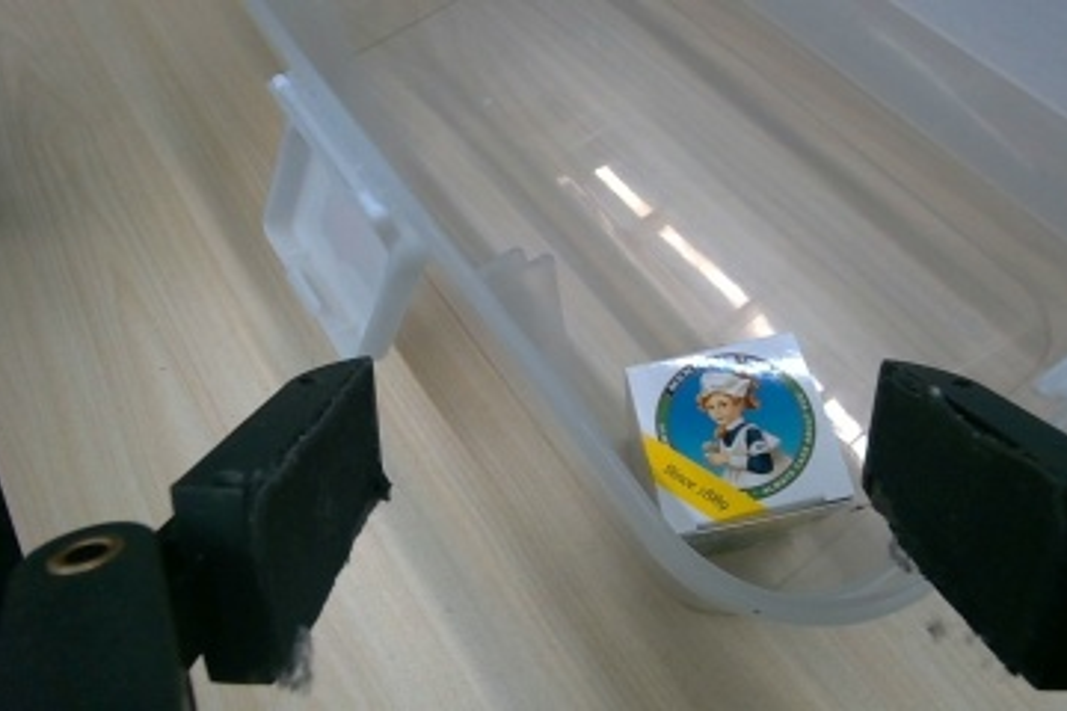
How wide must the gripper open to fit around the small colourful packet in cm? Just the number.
4.5
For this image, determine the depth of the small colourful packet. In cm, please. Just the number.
15.5
